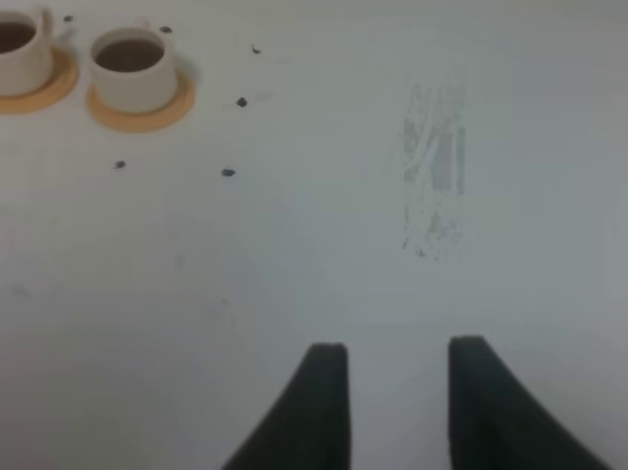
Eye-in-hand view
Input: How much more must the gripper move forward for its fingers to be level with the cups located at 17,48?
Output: approximately 37.9 cm
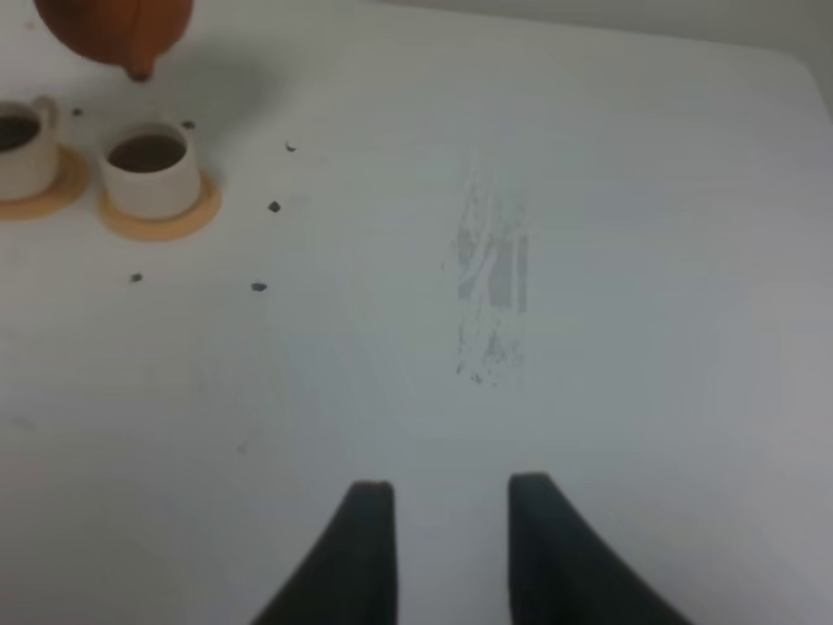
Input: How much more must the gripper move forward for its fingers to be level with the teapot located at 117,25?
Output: approximately 34.2 cm
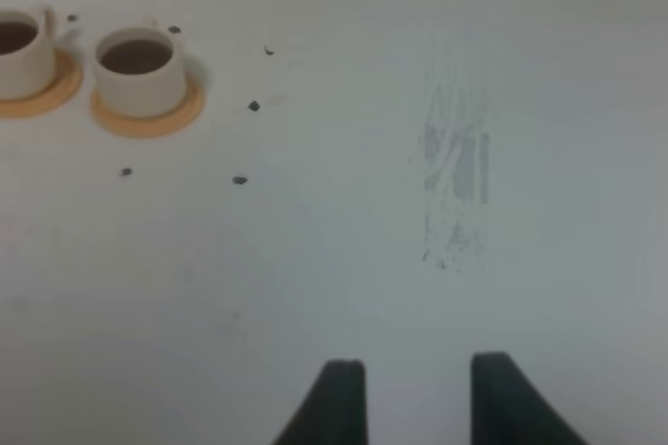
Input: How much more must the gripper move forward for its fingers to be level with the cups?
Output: approximately 40.4 cm
